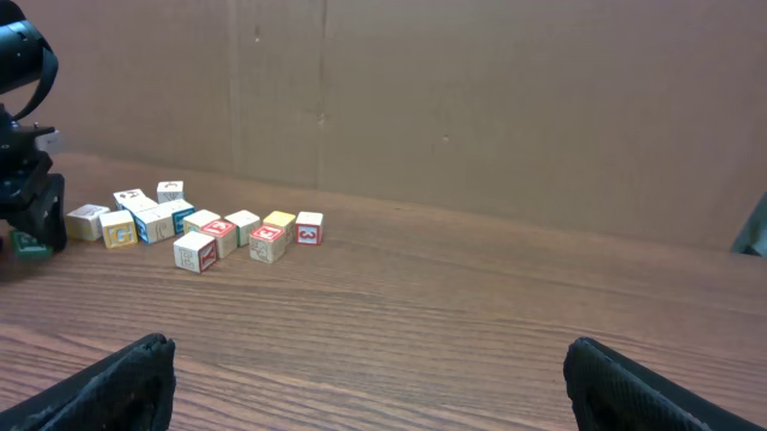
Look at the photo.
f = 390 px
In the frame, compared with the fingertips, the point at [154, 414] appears lower.
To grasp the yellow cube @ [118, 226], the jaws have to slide left.
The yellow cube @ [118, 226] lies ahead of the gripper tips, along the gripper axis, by 30.8 centimetres.
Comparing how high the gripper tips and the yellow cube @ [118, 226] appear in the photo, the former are lower.
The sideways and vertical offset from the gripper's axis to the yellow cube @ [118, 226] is 29.1 centimetres left and 11.9 centimetres down.
